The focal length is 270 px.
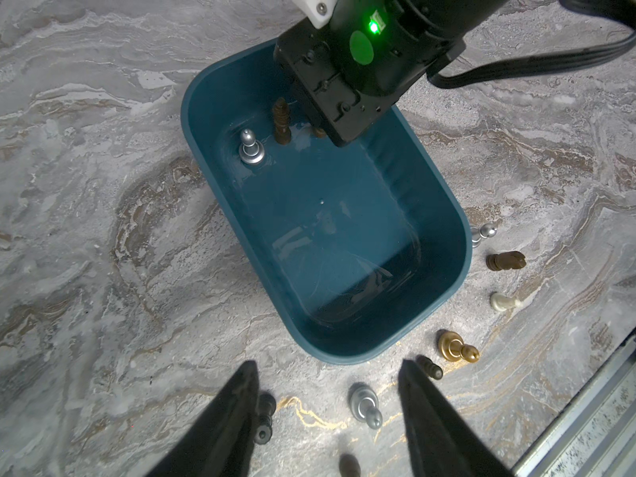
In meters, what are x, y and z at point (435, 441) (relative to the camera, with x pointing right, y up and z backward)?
(0.030, -0.048, -0.068)

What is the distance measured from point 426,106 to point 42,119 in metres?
0.39

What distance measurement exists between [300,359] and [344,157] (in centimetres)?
18.8

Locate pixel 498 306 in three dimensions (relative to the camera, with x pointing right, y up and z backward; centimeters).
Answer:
(18.3, -6.3, -26.2)

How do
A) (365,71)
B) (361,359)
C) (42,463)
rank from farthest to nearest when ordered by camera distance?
(42,463), (361,359), (365,71)

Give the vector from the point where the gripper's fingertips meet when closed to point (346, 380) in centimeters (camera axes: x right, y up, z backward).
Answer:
(2.1, -7.2, -14.6)

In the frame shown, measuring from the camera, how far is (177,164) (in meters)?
0.26

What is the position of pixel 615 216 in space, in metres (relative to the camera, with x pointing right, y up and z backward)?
(0.359, 0.024, -0.301)

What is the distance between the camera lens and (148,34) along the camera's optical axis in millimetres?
280

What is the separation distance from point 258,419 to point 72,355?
0.508 feet

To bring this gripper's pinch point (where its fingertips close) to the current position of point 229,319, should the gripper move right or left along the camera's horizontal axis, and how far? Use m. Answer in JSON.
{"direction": "left", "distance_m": 0.082}

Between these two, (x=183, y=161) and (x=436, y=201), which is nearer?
(x=436, y=201)

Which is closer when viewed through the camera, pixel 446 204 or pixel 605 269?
pixel 446 204

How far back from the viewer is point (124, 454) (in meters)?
0.22

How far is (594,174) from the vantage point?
308 mm

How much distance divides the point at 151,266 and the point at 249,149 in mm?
130

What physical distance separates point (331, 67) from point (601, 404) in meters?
0.39

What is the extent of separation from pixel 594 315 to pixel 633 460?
0.12 metres

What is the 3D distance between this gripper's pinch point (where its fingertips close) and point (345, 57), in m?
0.14

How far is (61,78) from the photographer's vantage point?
26.3cm

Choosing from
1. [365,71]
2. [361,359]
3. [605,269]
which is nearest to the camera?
[365,71]

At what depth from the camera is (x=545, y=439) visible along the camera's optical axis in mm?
251

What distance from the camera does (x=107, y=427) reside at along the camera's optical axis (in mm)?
221

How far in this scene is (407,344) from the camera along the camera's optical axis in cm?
25.4

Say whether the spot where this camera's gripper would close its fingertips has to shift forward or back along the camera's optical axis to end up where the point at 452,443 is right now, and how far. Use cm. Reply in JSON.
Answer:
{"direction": "back", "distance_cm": 3.7}

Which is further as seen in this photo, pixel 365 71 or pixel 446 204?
pixel 446 204

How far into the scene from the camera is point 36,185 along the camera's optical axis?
24.5 cm
